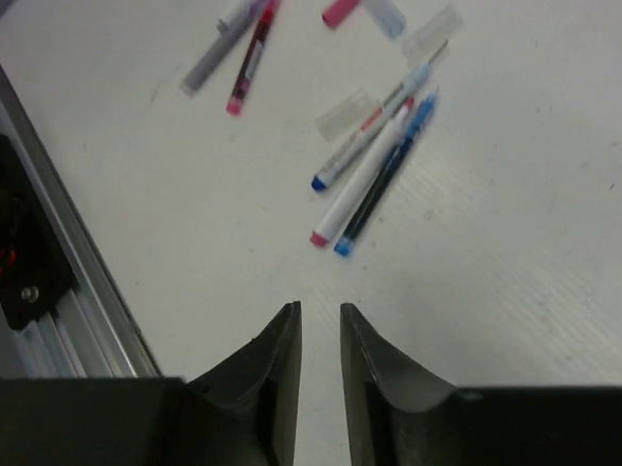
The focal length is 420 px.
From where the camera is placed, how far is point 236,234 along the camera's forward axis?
11.77 inches

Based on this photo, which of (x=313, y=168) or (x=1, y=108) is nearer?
(x=313, y=168)

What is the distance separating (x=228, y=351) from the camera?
28.2 cm

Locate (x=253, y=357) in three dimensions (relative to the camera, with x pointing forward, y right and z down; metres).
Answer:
(0.090, -0.012, 0.027)

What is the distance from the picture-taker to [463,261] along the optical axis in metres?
0.237

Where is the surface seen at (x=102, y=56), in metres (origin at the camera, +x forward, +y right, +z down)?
(0.398, -0.196, -0.166)

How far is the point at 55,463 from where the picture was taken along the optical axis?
1.19 inches

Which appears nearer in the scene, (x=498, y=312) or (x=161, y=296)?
(x=498, y=312)

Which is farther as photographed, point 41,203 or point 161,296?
point 41,203

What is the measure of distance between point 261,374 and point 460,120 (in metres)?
0.224

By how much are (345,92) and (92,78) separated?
0.257 metres

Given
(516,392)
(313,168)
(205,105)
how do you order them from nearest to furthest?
(516,392) → (313,168) → (205,105)

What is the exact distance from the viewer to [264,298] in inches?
11.03

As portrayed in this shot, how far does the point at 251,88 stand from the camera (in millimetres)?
322

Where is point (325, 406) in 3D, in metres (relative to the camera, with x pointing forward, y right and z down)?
(0.249, 0.009, 0.105)

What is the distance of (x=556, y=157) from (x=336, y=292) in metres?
0.150

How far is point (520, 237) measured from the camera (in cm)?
22.8

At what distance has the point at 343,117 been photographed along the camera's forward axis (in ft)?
0.926

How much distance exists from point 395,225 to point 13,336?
34.0 centimetres

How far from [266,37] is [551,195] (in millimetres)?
235

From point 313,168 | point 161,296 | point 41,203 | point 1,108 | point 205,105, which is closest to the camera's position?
point 313,168

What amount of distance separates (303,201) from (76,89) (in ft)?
0.895

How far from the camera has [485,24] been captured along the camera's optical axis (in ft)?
0.859
